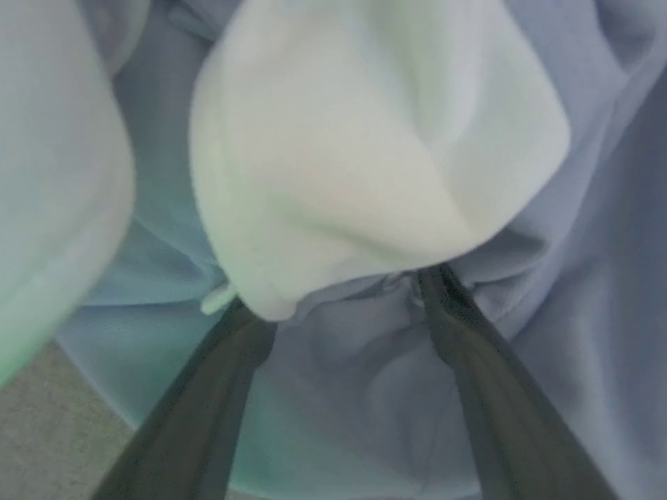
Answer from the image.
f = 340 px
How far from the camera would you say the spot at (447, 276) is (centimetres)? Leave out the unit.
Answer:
9
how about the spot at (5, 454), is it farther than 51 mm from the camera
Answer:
yes
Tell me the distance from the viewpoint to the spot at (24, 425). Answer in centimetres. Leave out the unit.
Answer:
10
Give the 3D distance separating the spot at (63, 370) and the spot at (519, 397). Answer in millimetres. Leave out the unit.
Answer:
117
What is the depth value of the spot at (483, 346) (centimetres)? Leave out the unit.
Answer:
7
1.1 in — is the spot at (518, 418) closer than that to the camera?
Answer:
no
